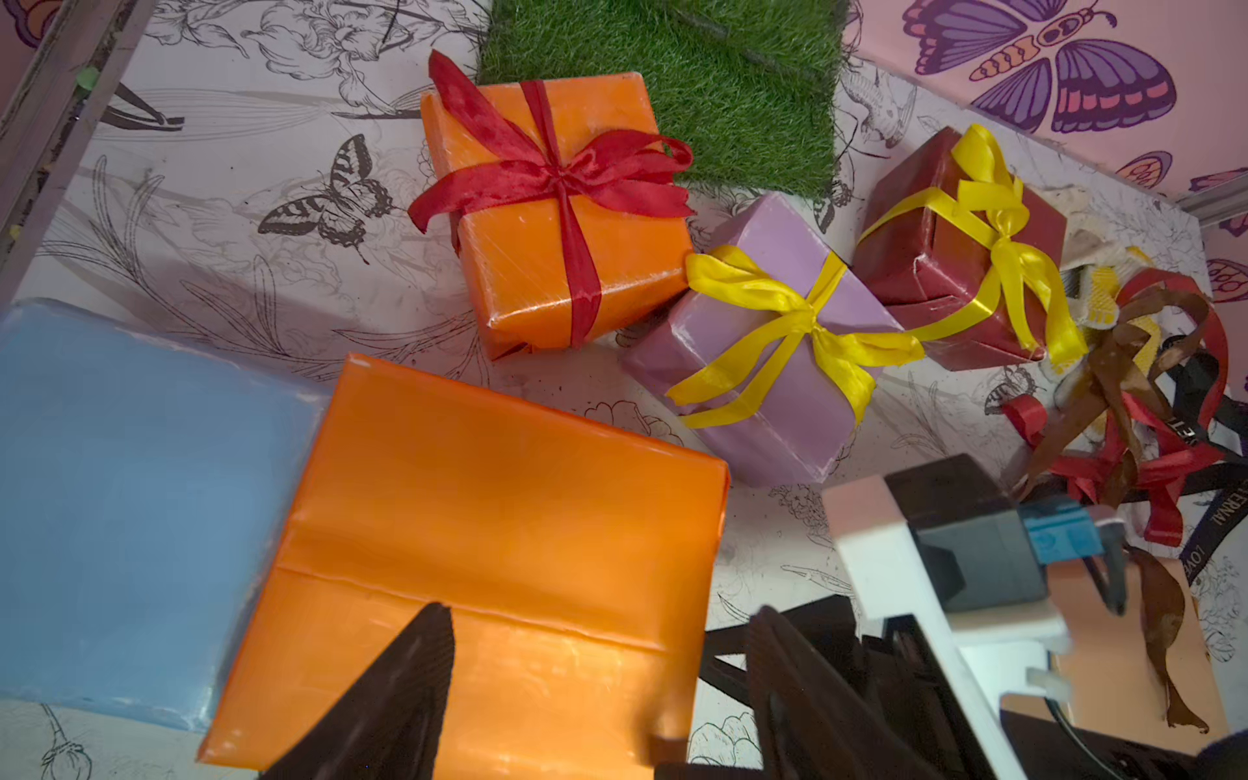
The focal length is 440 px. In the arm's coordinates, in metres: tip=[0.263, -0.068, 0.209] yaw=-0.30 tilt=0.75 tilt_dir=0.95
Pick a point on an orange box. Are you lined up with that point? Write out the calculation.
Orange box: at (478, 502)
Going straight down, the gripper lands at: (541, 567)
Error right in the picture ≈ -0.026 m
Error up in the picture ≈ 0.024 m
Picture right, in the arm's axes = (cos(yaw), sin(yaw)) = (cos(-0.30), sin(-0.30)) = (0.955, -0.296)
Picture up, in the arm's axes = (-sin(yaw), cos(yaw)) = (0.296, 0.955)
Move = error right × picture right + error up × picture up = -0.026 × (0.955, -0.296) + 0.024 × (0.296, 0.955) = (-0.018, 0.031) m
Goal = tip + move = (0.263, -0.068) + (-0.018, 0.031) = (0.245, -0.037) m
Distance to move = √((-0.018)² + 0.031²) = 0.036 m
Lined up (within 0.02 m)? 0.036 ≥ 0.02, so no
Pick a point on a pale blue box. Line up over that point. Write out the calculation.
Pale blue box: at (158, 440)
Going straight down, the gripper lands at: (541, 567)
Error right in the picture ≈ -0.155 m
Error up in the picture ≈ 0.048 m
Picture right, in the arm's axes = (cos(yaw), sin(yaw)) = (cos(-0.30), sin(-0.30)) = (0.955, -0.296)
Picture up, in the arm's axes = (-sin(yaw), cos(yaw)) = (0.296, 0.955)
Move = error right × picture right + error up × picture up = -0.155 × (0.955, -0.296) + 0.048 × (0.296, 0.955) = (-0.134, 0.092) m
Goal = tip + move = (0.263, -0.068) + (-0.134, 0.092) = (0.129, 0.024) m
Distance to move = √((-0.134)² + 0.092²) = 0.163 m
Lined up before the move (within 0.02 m)? 0.163 ≥ 0.02, so no
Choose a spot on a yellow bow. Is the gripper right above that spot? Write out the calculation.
Yellow bow: at (725, 274)
Going straight down, the gripper lands at: (541, 567)
Error right in the picture ≈ 0.106 m
Error up in the picture ≈ 0.144 m
Picture right, in the arm's axes = (cos(yaw), sin(yaw)) = (cos(-0.30), sin(-0.30)) = (0.955, -0.296)
Picture up, in the arm's axes = (-sin(yaw), cos(yaw)) = (0.296, 0.955)
Move = error right × picture right + error up × picture up = 0.106 × (0.955, -0.296) + 0.144 × (0.296, 0.955) = (0.144, 0.106) m
Goal = tip + move = (0.263, -0.068) + (0.144, 0.106) = (0.407, 0.038) m
Distance to move = √(0.144² + 0.106²) = 0.179 m
Lined up (within 0.02 m)? 0.179 ≥ 0.02, so no
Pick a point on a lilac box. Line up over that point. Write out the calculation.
Lilac box: at (782, 448)
Going straight down, the gripper lands at: (541, 567)
Error right in the picture ≈ 0.146 m
Error up in the picture ≈ 0.052 m
Picture right, in the arm's axes = (cos(yaw), sin(yaw)) = (cos(-0.30), sin(-0.30)) = (0.955, -0.296)
Picture up, in the arm's axes = (-sin(yaw), cos(yaw)) = (0.296, 0.955)
Move = error right × picture right + error up × picture up = 0.146 × (0.955, -0.296) + 0.052 × (0.296, 0.955) = (0.155, 0.006) m
Goal = tip + move = (0.263, -0.068) + (0.155, 0.006) = (0.418, -0.062) m
Distance to move = √(0.155² + 0.006²) = 0.155 m
Lined up before the move (within 0.02 m)? 0.155 ≥ 0.02, so no
